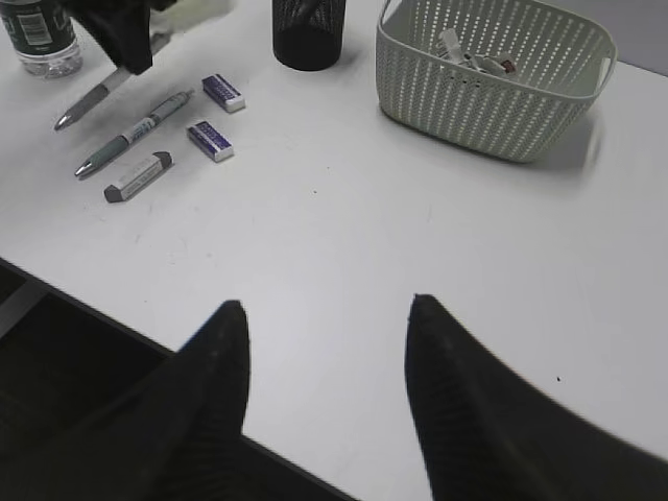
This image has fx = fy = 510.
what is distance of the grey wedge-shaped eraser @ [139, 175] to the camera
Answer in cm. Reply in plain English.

The camera is 42.8 cm from the grey wedge-shaped eraser @ [139, 175].

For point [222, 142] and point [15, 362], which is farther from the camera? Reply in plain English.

It would be point [15, 362].

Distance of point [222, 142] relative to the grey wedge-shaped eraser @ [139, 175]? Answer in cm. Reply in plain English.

It comes to 7.9 cm.

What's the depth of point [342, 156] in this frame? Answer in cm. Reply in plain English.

It's about 48.1 cm away.

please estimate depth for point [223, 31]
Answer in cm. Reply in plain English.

Looks like 59.4 cm.

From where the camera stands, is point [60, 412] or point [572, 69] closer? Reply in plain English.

The nearer one is point [572, 69].

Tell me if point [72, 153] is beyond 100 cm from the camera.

No.

